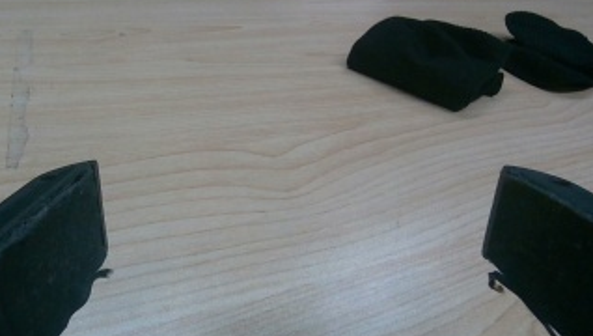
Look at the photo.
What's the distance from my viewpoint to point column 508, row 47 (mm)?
290 mm.

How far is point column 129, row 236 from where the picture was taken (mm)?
Estimated at 153 mm.

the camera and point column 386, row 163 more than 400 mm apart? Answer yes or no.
no

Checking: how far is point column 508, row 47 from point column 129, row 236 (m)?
Straight line: 0.273 m.

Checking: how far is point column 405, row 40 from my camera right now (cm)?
Looks like 27.8 cm.

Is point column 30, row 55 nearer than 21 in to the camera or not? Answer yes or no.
yes

